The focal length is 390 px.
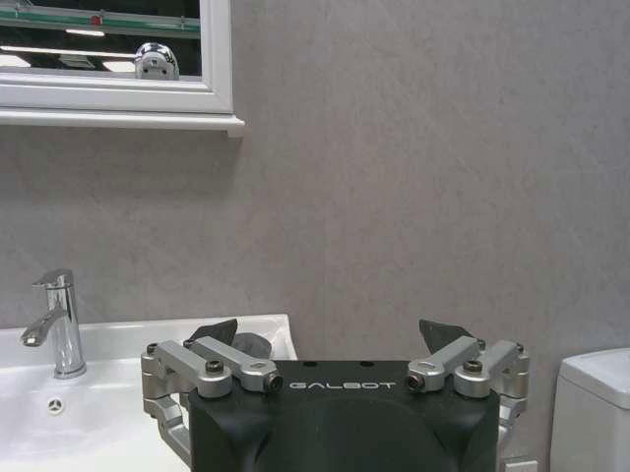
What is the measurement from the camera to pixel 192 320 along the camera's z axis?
0.784 m

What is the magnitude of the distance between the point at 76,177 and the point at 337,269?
1.786 ft

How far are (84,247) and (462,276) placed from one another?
2.671 ft

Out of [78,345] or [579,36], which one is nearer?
[78,345]

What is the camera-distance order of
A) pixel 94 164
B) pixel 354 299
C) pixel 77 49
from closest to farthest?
pixel 77 49
pixel 94 164
pixel 354 299

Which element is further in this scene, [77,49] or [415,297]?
[415,297]

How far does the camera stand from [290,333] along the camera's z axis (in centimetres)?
83.5

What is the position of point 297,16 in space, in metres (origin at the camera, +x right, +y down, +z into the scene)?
(-0.024, -0.444, 0.755)

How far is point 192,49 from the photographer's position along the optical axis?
0.635m

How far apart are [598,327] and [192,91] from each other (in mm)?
1127

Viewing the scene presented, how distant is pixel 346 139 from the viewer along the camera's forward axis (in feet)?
2.641

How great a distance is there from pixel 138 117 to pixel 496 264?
825 millimetres

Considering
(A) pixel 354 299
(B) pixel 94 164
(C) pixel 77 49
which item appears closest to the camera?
(C) pixel 77 49

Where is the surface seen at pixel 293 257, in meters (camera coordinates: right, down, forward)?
(-0.034, 0.038, 0.814)

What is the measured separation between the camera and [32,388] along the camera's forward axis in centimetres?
64.7

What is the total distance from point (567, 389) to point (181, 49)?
3.725 ft

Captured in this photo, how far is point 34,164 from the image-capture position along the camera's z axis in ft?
2.291

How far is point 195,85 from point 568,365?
41.34 inches

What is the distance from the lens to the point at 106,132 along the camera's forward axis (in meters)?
0.714

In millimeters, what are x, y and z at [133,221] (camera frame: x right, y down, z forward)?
(-343, -34, 743)

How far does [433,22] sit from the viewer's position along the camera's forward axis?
80.7cm

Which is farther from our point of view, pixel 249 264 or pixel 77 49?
pixel 249 264

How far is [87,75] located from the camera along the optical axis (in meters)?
0.612
